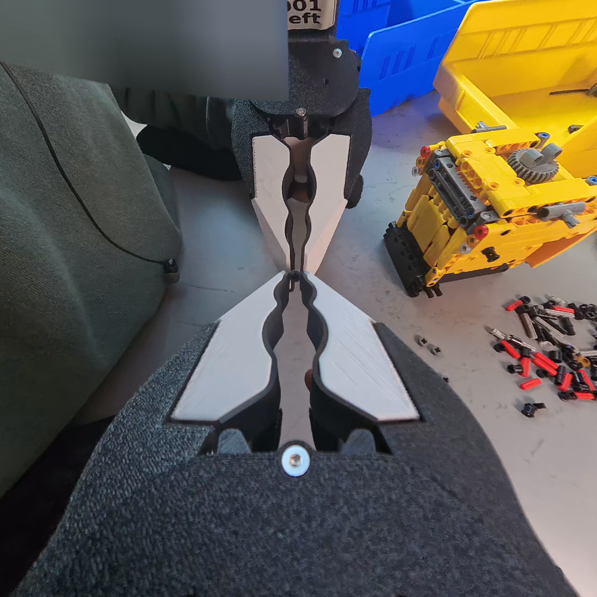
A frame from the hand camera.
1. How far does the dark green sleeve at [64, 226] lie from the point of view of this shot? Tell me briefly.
Roughly 16.1 cm.
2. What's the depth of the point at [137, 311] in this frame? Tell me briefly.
Maybe 20.2 cm.
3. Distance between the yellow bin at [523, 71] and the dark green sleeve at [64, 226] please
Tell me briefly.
Somewhere around 59.3 cm.
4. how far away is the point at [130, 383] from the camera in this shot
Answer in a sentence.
That's 19.6 cm.
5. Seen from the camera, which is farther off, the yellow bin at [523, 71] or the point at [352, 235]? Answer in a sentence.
I think the yellow bin at [523, 71].
